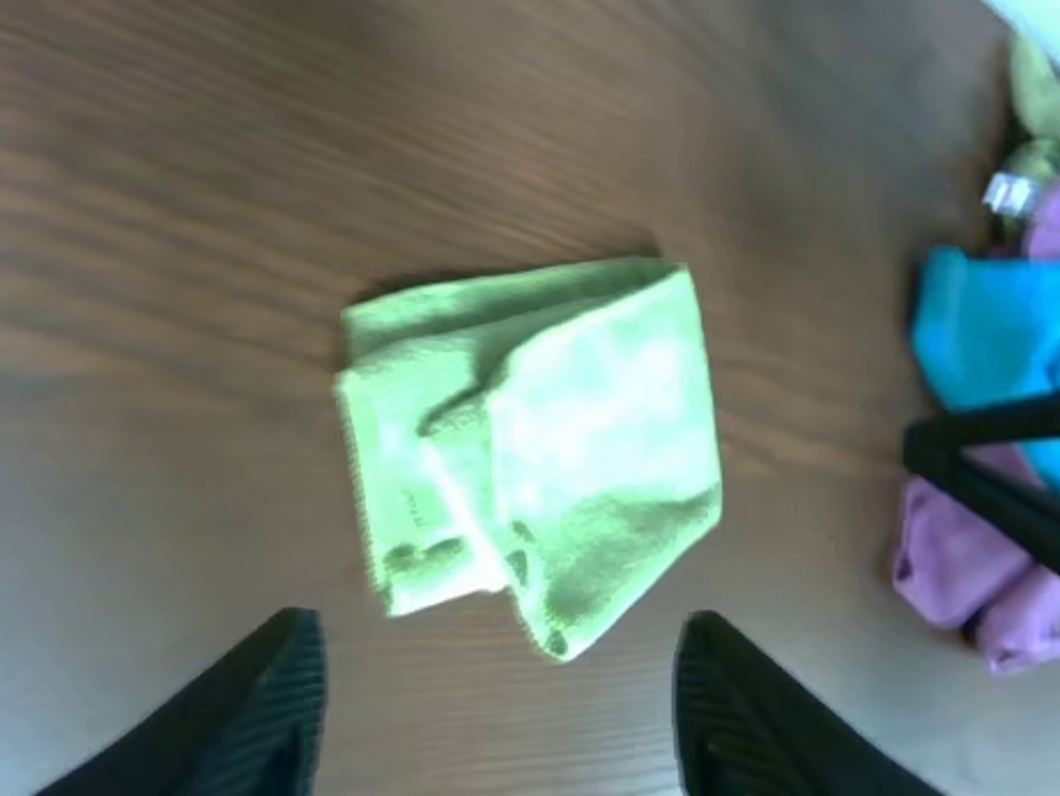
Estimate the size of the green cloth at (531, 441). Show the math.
Real size ≈ 14.7 cm
Edges: (507, 278), (565, 657)
Apparent size = √((565 − 507)² + (657 − 278)²) = 383 px
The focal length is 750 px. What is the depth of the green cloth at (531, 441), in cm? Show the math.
Depth = focal length × real size / apparent size = 750 × 14.7 / 383 = 28.8 cm
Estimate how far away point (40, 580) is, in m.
0.217
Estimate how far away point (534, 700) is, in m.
0.320
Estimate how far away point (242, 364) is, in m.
0.249
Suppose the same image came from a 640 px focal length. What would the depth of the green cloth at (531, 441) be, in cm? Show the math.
Depth = focal length × real size / apparent size = 640 × 14.7 / 383 = 24.6 cm
